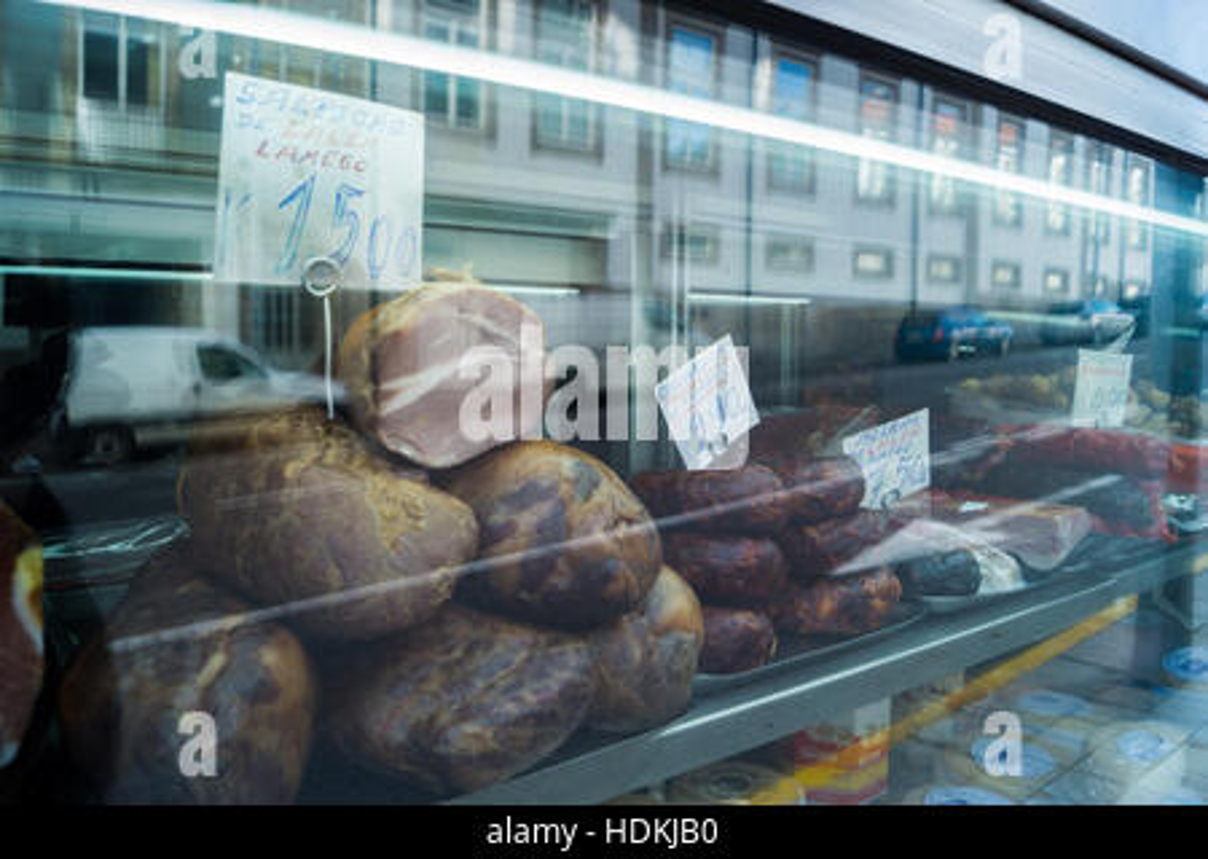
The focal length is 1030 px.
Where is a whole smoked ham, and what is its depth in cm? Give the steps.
Location: (323, 527)
Opposite edges: (181, 471), (455, 581)
Span in pixels = √((455 − 181)² + (581 − 471)²) = 295 px
Physical span ≈ 20.4 cm
Depth = focal length × physical span ÷ span in pixels = 1030 × 20.4 ÷ 295 = 71.2 cm
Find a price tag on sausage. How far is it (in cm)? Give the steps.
Location: (318, 186)
Opposite edges: (224, 143), (420, 232)
Span in pixels = √((420 − 224)² + (232 − 143)²) = 215 px
Physical span ≈ 16.2 cm
Depth = focal length × physical span ÷ span in pixels = 1030 × 16.2 ÷ 215 = 77.6 cm
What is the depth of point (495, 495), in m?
0.782
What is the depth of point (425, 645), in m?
0.750
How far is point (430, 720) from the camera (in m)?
0.717
